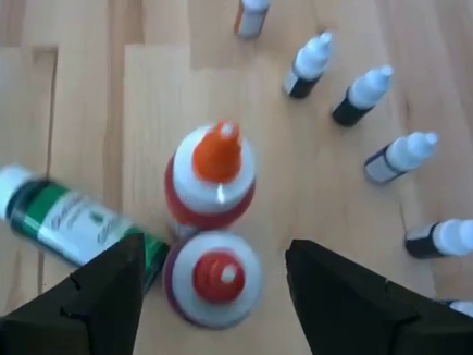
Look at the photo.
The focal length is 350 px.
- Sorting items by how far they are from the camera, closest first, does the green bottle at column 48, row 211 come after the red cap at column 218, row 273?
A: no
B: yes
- B
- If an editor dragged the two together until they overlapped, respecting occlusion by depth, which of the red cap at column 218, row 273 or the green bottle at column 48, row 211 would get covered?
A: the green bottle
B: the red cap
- A
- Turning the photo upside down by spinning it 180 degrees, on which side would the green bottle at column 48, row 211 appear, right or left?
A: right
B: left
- A
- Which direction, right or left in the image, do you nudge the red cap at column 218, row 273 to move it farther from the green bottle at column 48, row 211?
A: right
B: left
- A
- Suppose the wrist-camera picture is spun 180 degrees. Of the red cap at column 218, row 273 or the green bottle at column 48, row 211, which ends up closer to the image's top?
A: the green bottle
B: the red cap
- B
